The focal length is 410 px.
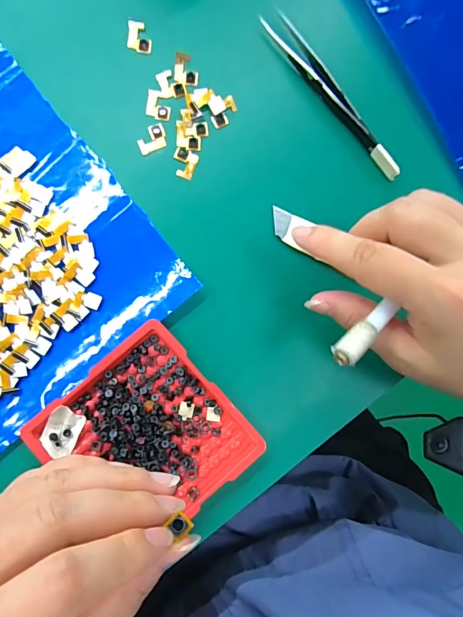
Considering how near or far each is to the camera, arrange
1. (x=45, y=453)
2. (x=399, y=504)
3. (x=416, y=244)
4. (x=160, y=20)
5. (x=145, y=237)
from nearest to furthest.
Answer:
(x=416, y=244) < (x=45, y=453) < (x=145, y=237) < (x=160, y=20) < (x=399, y=504)

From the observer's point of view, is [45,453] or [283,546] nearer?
[45,453]

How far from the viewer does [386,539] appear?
0.872 feet

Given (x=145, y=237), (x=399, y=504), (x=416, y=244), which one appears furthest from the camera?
(x=399, y=504)

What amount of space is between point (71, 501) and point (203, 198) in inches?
7.43

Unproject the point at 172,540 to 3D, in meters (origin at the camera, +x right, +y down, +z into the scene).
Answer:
(-0.021, 0.084, 0.137)

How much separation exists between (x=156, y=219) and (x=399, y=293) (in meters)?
0.15

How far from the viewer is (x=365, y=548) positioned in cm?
26.2

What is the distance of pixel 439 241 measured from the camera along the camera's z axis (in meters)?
0.17

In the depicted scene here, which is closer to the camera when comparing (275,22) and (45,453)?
(45,453)

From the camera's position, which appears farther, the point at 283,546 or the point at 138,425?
the point at 283,546

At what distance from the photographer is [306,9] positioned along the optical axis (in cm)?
28.1

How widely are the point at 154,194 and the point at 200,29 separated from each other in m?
0.11

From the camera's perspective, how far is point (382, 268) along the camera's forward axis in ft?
0.57

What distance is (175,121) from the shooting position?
263mm

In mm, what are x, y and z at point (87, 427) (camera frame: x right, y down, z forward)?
(-83, 69, 225)

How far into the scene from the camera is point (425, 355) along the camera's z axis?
0.18 metres

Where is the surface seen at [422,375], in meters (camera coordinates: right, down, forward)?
(0.089, 0.032, 0.189)

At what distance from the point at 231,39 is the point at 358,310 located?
196 mm

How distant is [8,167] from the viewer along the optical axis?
0.25 m

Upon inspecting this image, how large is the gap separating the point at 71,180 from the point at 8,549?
0.20m

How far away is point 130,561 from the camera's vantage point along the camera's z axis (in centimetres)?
11.6

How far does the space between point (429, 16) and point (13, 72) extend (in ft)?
0.87
